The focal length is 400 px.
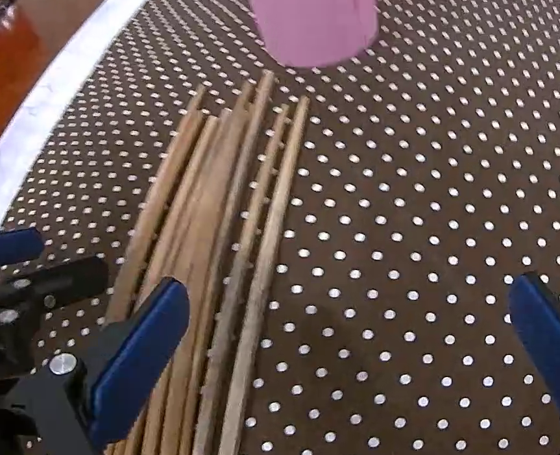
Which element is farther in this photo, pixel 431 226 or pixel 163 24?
pixel 163 24

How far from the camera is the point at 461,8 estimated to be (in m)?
0.269

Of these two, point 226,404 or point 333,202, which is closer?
point 226,404

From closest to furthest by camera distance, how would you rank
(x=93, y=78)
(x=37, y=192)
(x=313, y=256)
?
(x=313, y=256) → (x=37, y=192) → (x=93, y=78)

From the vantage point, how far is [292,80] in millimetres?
272

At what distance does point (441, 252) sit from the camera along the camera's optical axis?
184 mm

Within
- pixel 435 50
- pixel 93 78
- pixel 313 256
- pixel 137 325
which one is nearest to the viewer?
pixel 137 325

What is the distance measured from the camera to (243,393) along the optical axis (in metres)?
0.175

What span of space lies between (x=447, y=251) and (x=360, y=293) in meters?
0.047

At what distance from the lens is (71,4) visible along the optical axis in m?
0.505

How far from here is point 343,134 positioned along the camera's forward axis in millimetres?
237

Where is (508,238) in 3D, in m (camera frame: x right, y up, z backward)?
(0.112, -0.009, -0.177)

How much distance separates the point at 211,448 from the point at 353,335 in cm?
8.8

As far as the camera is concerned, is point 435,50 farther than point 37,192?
No

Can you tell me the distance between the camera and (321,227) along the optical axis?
0.210m

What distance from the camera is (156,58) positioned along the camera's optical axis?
33.2cm

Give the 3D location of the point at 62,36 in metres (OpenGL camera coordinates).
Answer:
(-0.306, 0.237, -0.440)

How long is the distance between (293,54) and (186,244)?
15.1cm

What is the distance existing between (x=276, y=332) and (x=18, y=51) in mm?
585

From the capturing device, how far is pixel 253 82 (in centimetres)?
28.1

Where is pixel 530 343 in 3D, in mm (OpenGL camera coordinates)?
(66, -34, -91)

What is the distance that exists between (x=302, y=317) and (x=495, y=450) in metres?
0.108

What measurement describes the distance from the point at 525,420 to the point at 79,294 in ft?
0.663
